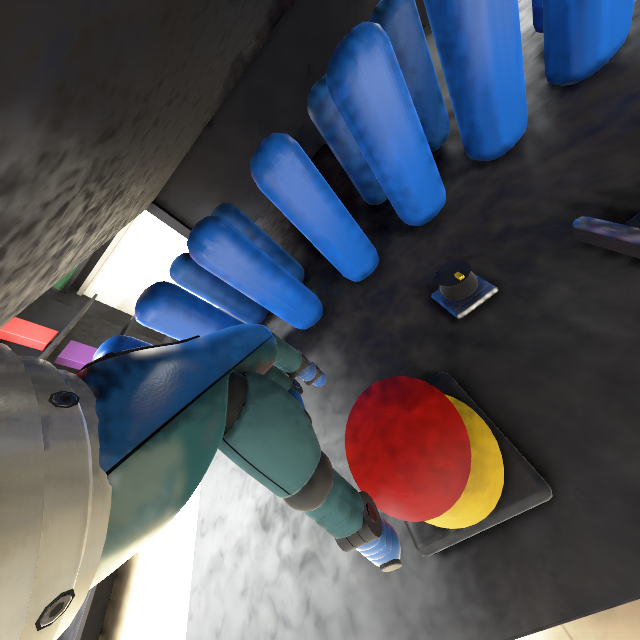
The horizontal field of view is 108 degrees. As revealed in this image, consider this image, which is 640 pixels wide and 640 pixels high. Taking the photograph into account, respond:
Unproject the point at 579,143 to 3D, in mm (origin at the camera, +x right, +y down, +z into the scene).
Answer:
(358, -244, 319)

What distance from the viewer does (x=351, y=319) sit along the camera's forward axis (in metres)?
0.440

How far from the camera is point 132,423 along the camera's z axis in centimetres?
4.9

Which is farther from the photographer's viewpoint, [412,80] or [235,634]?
[412,80]

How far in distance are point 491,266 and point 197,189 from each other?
4.330 feet

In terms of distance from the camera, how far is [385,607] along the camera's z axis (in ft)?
0.726

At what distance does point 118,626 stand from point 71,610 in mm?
3135

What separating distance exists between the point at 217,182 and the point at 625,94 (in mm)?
1309

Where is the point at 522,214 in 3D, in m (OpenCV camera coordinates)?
(0.282, -0.147, 0.322)

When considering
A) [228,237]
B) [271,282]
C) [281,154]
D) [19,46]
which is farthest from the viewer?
[271,282]

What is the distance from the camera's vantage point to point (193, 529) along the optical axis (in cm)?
169.4

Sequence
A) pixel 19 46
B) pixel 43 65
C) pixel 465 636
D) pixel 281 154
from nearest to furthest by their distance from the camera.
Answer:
pixel 19 46, pixel 43 65, pixel 465 636, pixel 281 154

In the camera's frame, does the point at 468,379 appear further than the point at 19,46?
Yes

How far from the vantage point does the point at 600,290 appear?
0.232 metres

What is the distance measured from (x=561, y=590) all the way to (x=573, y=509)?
0.180 feet

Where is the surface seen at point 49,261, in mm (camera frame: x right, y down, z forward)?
(-483, -105, 413)

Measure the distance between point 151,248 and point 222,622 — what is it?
4203 mm

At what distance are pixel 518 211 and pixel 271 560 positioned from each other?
595 millimetres

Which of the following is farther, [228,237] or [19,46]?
[228,237]

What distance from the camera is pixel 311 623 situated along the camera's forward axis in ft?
0.829

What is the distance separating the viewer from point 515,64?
0.996ft

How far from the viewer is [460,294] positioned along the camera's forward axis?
291 mm

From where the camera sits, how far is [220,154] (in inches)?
43.07
